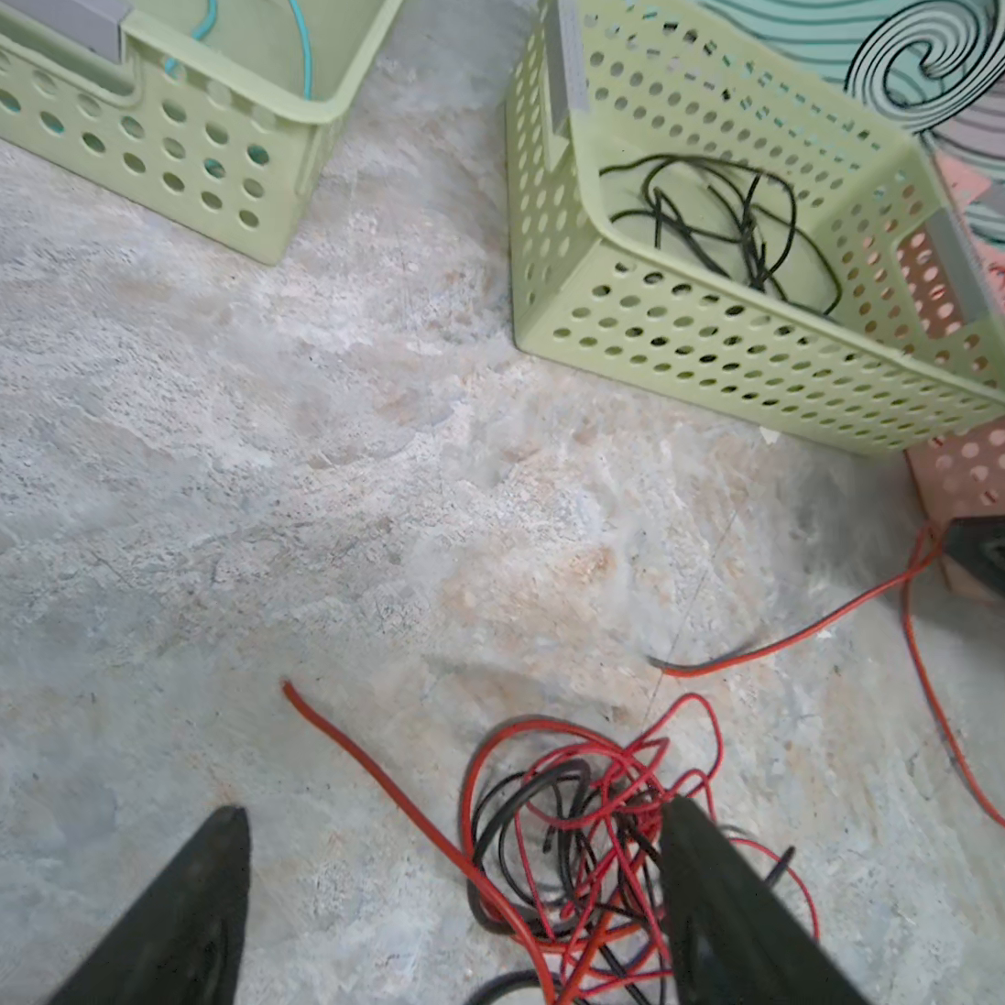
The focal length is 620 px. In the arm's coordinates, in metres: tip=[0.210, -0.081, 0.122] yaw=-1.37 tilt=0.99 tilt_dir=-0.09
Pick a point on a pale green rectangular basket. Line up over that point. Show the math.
Pale green rectangular basket: at (639, 77)
Going straight down, the gripper lands at: (303, 811)
Offset right in the image: about 0.163 m
Offset up in the image: about 0.381 m
Image right, in the arm's axes = (cos(yaw), sin(yaw)) = (cos(-1.37), sin(-1.37)) = (0.199, -0.980)
Image up, in the arm's axes = (-sin(yaw), cos(yaw)) = (0.980, 0.199)
Move = offset right * image right + offset up * image up = 0.163 * (0.199, -0.980) + 0.381 * (0.980, 0.199) = (0.406, -0.084) m
Target = tip + move = (0.210, -0.081) + (0.406, -0.084) = (0.616, -0.165) m
Distance to move = sqrt(0.406^2 + (-0.084)^2) = 0.415 m
Lined up to begin with (within 0.02 m)? 0.415 >= 0.02, so no
